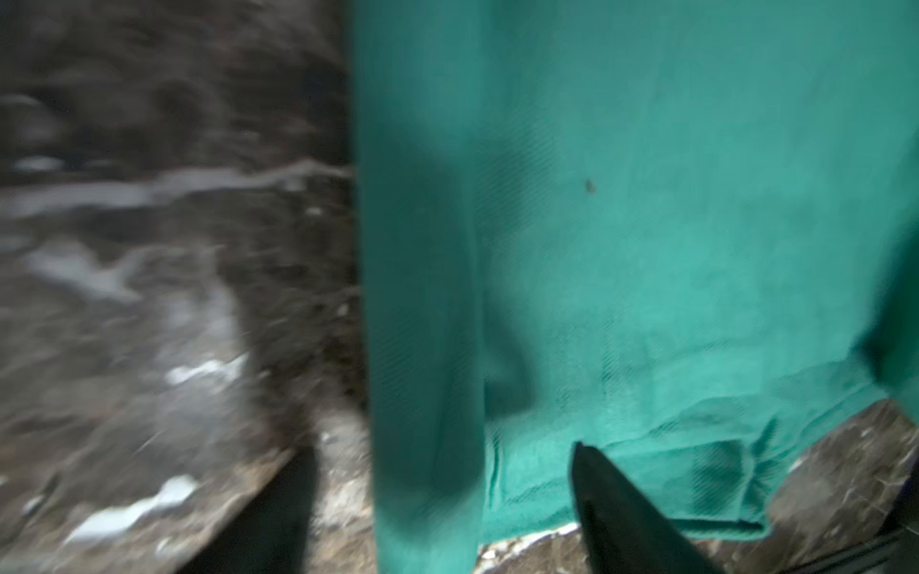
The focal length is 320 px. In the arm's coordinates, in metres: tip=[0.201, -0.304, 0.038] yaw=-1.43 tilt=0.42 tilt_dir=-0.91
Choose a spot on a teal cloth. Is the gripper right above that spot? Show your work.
Teal cloth: pixel (639, 206)
Spot straight below the gripper: (428, 410)
Offset right in the picture ~ 0.064 m
Offset up in the picture ~ 0.069 m
Picture right, in the arm's axes = (cos(yaw), sin(yaw)) = (cos(-1.43), sin(-1.43)) = (0.140, -0.990)
Picture up, in the arm's axes = (-sin(yaw), cos(yaw)) = (0.990, 0.140)
Move = offset right * picture right + offset up * picture up = 0.064 * (0.140, -0.990) + 0.069 * (0.990, 0.140) = (0.077, -0.054) m
Goal = tip + move = (0.201, -0.304) + (0.077, -0.054) = (0.278, -0.358) m
Distance to move = sqrt(0.077**2 + (-0.054)**2) = 0.094 m
Lined up (within 0.02 m)? 0.094 >= 0.02, so no
